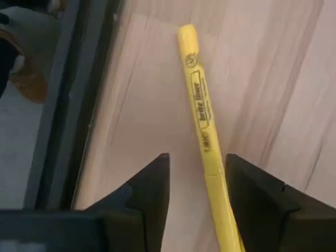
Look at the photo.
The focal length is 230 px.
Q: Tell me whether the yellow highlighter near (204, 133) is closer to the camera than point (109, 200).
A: No
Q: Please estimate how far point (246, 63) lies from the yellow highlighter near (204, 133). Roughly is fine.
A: Just about 4 cm.
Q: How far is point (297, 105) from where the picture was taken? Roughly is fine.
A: Looks like 12 cm.
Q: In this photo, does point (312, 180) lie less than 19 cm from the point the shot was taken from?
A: Yes
